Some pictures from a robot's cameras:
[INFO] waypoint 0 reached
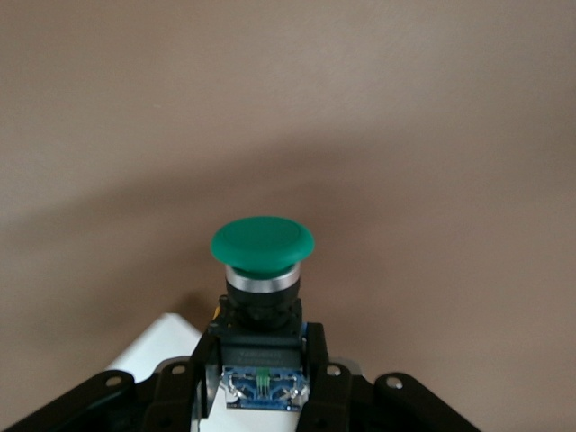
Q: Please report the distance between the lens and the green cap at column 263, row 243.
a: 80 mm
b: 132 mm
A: b
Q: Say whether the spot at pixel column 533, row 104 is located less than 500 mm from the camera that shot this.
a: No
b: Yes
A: b
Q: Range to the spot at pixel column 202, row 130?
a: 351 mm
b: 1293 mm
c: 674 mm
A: a
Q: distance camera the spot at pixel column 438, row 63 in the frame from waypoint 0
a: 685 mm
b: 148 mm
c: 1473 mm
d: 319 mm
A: d
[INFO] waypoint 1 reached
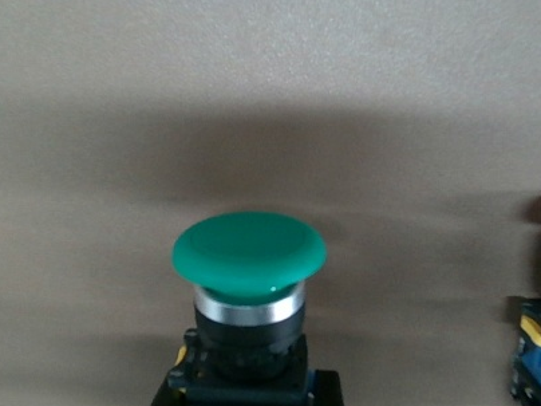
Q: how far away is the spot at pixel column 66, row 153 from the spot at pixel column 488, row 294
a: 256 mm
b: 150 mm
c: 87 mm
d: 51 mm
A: b
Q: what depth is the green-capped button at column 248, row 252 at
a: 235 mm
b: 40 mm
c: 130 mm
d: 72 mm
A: c
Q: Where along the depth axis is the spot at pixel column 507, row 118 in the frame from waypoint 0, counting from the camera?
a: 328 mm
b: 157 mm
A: a
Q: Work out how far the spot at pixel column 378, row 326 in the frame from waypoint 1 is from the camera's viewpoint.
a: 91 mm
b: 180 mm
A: b
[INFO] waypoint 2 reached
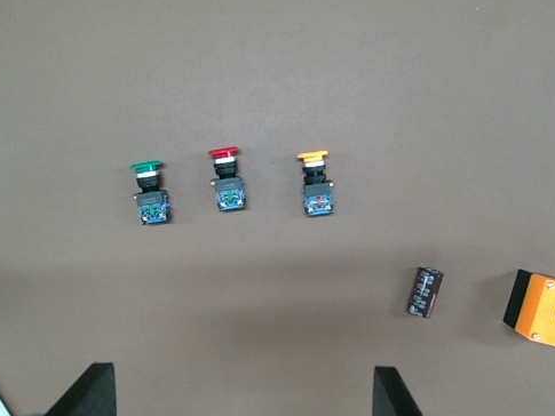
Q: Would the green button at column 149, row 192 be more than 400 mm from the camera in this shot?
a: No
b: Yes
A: b
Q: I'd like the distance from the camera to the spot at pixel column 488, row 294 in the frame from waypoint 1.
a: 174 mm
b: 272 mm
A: a
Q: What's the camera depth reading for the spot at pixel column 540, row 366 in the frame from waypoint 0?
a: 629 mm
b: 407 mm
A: b
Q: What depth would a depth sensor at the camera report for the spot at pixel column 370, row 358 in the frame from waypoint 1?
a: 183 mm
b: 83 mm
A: a
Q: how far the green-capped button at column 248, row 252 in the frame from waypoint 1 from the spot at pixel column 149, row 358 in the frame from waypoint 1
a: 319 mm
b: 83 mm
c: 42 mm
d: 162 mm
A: b
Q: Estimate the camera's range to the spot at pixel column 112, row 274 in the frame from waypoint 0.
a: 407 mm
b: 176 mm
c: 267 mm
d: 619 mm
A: a
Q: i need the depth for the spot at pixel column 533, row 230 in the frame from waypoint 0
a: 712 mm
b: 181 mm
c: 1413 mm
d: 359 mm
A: d
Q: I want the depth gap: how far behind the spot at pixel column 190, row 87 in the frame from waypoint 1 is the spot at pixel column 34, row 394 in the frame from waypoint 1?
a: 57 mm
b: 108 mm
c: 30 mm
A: c
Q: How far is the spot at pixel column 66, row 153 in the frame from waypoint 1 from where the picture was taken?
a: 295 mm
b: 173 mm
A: b
